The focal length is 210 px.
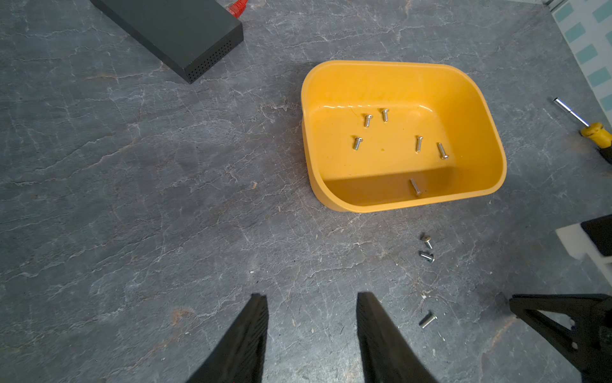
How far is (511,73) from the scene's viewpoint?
412 mm

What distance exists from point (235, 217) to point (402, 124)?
26.5 cm

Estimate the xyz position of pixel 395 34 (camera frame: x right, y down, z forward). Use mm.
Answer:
(151, -245, 370)

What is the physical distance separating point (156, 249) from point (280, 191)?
0.139 m

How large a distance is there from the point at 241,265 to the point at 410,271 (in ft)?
0.666

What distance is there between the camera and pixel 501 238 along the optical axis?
1.009 ft

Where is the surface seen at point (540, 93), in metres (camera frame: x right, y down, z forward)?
(0.454, -0.169, 0.416)

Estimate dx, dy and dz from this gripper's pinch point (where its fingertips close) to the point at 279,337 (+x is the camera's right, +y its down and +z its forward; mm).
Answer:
(-29, 94, 123)

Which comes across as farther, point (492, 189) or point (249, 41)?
point (249, 41)

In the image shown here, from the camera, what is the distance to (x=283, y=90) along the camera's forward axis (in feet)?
0.967

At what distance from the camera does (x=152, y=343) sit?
19.7 cm

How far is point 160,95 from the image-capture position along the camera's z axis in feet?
0.844

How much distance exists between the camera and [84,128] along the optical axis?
0.758ft

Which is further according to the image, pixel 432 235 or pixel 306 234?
pixel 432 235

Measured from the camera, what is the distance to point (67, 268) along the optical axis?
0.198 meters

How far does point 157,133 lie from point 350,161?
0.765ft

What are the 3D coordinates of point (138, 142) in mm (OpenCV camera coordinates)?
(-190, -46, 239)

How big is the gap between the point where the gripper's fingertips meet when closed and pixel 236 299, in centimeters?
15.6

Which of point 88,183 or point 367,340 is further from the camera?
point 88,183

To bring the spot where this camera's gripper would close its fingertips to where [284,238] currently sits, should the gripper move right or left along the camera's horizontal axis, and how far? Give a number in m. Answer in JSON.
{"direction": "left", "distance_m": 0.027}

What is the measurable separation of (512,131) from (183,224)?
526 millimetres

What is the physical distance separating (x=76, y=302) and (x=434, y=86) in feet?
1.519

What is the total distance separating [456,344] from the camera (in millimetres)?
254

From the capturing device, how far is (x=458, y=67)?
1.260 ft

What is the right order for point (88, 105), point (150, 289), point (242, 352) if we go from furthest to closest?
point (88, 105), point (150, 289), point (242, 352)

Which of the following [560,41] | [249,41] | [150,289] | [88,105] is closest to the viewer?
[150,289]

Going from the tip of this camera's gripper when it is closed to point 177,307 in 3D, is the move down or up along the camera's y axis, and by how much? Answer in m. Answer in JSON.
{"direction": "down", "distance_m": 0.060}
